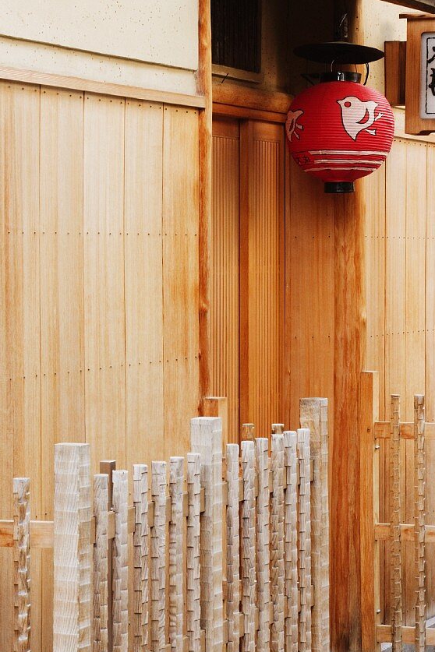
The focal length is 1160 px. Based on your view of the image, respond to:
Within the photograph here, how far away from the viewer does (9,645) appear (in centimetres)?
465

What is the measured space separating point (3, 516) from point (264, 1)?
3.83 metres

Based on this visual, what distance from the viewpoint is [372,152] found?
6.55 m

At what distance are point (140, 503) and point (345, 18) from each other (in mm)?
3864

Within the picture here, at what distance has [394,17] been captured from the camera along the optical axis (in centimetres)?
753

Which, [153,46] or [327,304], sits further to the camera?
[327,304]

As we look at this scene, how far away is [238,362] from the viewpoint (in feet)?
23.3

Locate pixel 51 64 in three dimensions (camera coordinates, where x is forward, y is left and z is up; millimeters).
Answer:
(4854, 698, 1103)

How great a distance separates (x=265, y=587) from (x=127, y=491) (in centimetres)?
109

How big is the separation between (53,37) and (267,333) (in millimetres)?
2915

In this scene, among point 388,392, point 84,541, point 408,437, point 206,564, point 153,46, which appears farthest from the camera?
point 388,392

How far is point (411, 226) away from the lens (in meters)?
7.79

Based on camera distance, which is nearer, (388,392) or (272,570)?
(272,570)

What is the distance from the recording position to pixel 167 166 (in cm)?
550

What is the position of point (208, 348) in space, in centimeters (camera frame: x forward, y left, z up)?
(575, 4, -11)

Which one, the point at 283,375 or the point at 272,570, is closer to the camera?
the point at 272,570

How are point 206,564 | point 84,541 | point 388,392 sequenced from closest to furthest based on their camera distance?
1. point 84,541
2. point 206,564
3. point 388,392

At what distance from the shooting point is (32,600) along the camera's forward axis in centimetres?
484

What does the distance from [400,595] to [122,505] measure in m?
2.60

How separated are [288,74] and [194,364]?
246 centimetres

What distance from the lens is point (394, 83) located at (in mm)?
7391

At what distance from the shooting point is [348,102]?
21.3 ft

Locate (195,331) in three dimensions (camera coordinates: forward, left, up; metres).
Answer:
(5.71, 0.11, -0.03)
